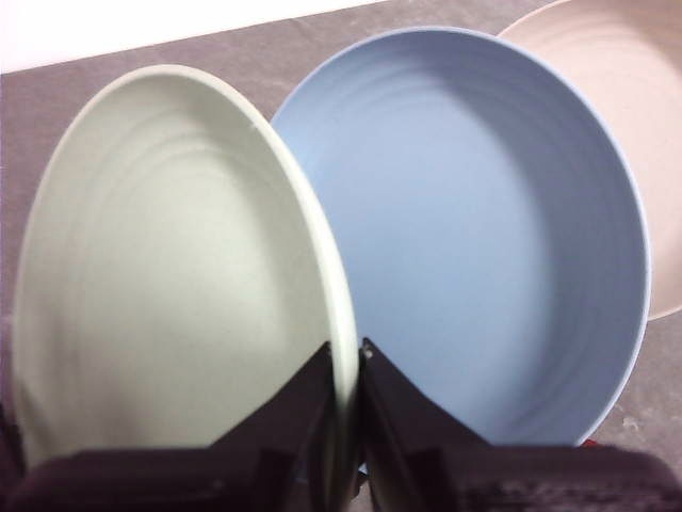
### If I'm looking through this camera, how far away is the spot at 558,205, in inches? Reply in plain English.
The z-distance from the camera to the spot at 558,205 is 6.9 inches.

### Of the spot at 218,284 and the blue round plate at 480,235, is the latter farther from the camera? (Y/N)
Y

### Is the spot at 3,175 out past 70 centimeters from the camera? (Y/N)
N

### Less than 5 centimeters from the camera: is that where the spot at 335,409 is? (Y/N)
N

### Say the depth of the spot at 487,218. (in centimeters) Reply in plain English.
The estimated depth of the spot at 487,218 from the camera is 20.0 centimeters.

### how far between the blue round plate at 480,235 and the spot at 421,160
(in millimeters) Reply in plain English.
A straight line from the blue round plate at 480,235 to the spot at 421,160 would be 43 millimeters long.

